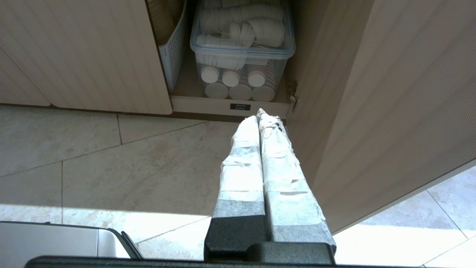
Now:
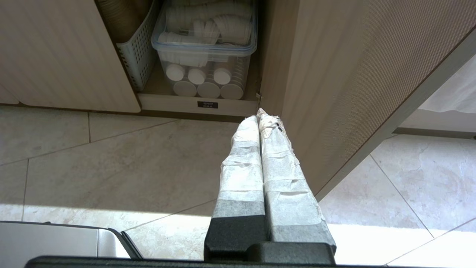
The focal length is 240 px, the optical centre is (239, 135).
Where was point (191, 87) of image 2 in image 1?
[223, 89]
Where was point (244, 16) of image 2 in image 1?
[277, 19]
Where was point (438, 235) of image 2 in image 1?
[472, 235]
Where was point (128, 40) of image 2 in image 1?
[166, 42]
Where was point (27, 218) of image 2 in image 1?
[67, 221]
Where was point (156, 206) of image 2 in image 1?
[193, 208]
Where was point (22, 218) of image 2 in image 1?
[61, 220]
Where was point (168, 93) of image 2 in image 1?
[199, 95]
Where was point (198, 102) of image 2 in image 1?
[231, 105]
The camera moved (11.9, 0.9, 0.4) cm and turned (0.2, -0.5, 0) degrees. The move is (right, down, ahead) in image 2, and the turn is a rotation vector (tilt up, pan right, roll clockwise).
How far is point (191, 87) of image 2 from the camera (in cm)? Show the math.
Match in image 1: (223, 89)
Lens distortion: small
With the camera's turn undone = (223, 89) rotated by (-0.2, 0.5, 0) degrees = (225, 90)
Shift in x = 225 - 191 = 34 px
Pixels from centre = 225 - 239 = -14 px
Depth = (focal length * move right - pixels from centre * move ahead) / shift = (240 * 11.9 - (-14) * 0.4) / 34 = (2856 - (-5.6)) / 34 = 2861.6 / 34 = 84.2 cm
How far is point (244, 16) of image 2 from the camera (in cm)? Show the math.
Match in image 1: (277, 19)
Lens distortion: small
With the camera's turn undone = (277, 19) rotated by (-0.2, 0.5, 0) degrees = (279, 20)
Shift in x = 279 - 244 = 35 px
Pixels from centre = 279 - 239 = 40 px
Depth = (focal length * move right - pixels from centre * move ahead) / shift = (240 * 11.9 - 40 * 0.4) / 35 = (2856 - 16) / 35 = 2840 / 35 = 81.1 cm
